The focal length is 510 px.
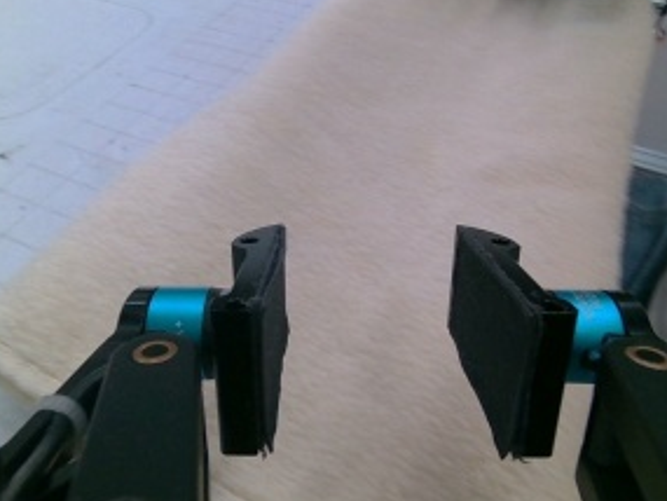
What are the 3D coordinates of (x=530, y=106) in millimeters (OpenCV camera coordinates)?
(103, -76, 269)

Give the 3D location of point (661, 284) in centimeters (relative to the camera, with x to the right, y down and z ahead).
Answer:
(18.9, 2.0, 29.7)

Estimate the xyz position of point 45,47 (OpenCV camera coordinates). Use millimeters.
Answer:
(-182, -128, 313)

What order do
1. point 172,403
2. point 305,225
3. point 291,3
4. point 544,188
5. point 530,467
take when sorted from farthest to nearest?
point 291,3 → point 544,188 → point 305,225 → point 530,467 → point 172,403

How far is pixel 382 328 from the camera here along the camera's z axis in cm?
18.4

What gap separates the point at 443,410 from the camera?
166mm

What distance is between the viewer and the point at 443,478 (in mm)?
153

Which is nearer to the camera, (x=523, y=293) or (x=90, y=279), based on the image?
(x=523, y=293)

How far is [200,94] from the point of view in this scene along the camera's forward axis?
0.283 m

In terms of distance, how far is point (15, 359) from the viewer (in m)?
0.151

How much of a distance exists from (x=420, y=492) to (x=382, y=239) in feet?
0.314

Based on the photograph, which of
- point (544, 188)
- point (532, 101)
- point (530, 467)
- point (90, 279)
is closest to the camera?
point (530, 467)

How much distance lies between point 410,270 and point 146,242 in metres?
0.101

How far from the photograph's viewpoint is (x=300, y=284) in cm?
19.3

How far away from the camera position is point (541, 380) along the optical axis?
0.238 ft

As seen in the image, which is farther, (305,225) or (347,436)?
(305,225)

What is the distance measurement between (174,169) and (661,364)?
0.614 ft

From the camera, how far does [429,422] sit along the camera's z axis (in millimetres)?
164

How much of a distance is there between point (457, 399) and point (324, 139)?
0.132 meters

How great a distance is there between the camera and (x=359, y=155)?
0.238 m

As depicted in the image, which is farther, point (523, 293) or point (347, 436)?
point (347, 436)

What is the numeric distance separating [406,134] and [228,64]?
4.98 inches

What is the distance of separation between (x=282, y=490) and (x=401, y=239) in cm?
10.5
